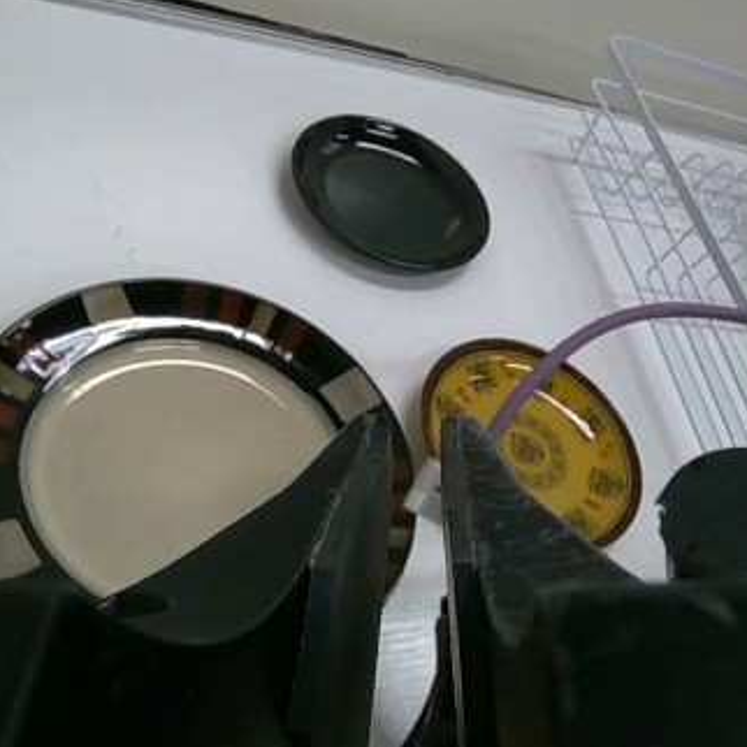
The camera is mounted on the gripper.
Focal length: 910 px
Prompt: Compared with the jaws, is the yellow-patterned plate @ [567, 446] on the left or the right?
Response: right

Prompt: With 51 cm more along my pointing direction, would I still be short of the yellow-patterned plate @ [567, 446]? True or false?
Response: false

